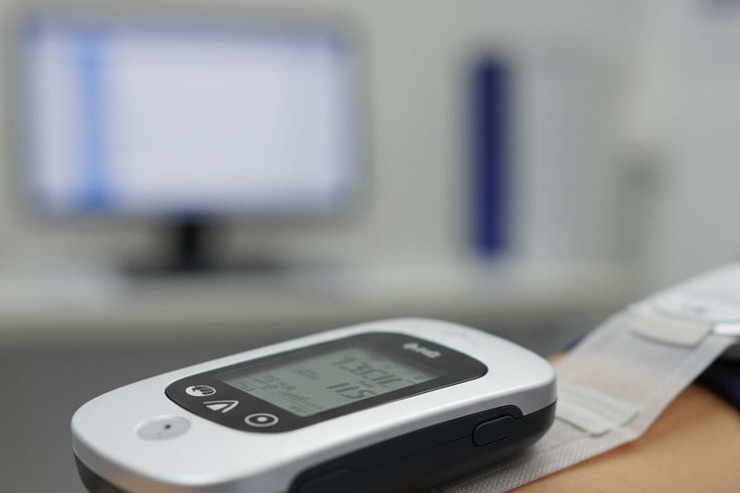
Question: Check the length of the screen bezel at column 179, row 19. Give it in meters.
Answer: 0.54

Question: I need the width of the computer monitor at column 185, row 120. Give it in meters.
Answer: 0.48

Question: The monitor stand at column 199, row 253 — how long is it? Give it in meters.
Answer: 0.22

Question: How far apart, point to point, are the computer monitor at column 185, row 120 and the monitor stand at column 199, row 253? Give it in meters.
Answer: 0.19

